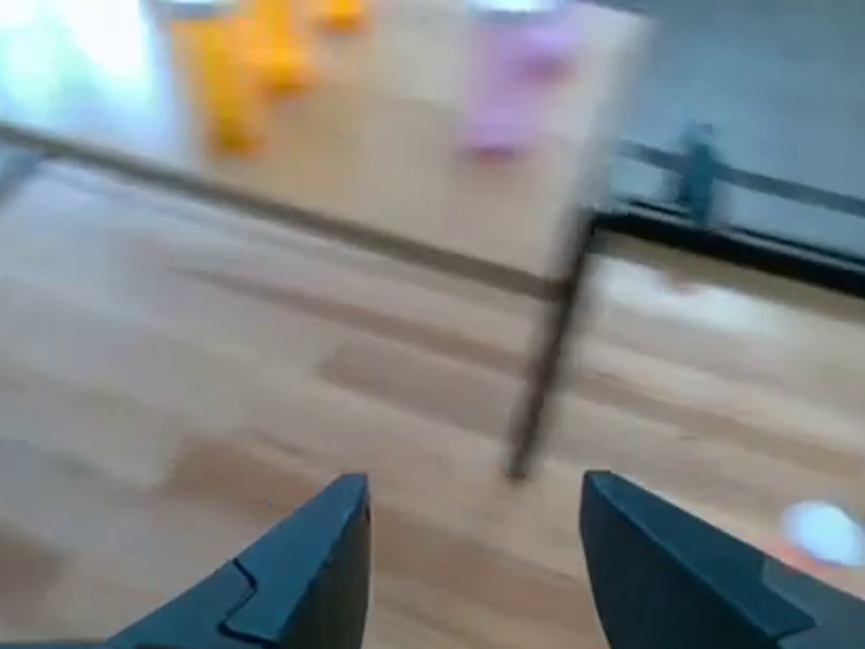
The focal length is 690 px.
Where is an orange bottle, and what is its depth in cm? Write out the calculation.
Pixel: (212, 62)
Opposite edges: (191, 80), (249, 67)
Apparent size = sqrt((249 - 191)**2 + (80 - 67)**2) = 59 px
True size ~ 2.2 cm
Depth = focal length * true size / apparent size = 690 * 2.2 / 59 = 25.7 cm
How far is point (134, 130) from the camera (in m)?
0.282
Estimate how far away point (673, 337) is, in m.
0.422
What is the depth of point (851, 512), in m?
0.358
